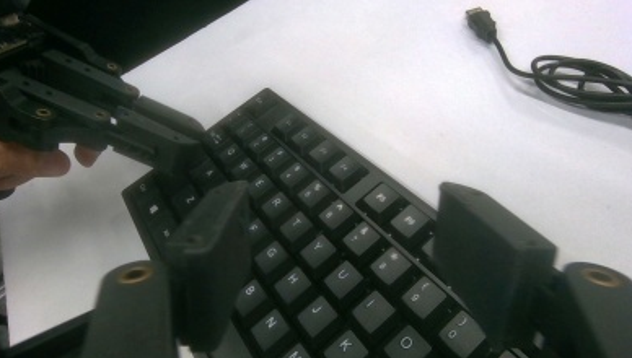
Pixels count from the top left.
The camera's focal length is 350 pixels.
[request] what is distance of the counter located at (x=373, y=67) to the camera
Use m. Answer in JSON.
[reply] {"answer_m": 0.278}
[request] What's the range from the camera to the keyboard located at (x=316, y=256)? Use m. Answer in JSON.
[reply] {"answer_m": 0.165}
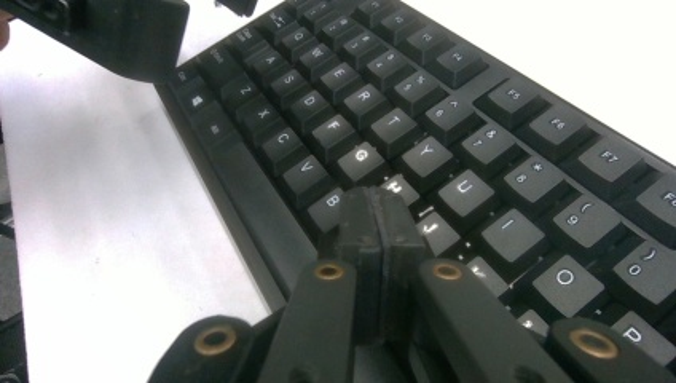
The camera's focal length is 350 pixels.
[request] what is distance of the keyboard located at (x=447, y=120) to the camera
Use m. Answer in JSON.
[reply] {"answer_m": 0.127}
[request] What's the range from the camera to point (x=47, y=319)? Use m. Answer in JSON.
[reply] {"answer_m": 0.142}
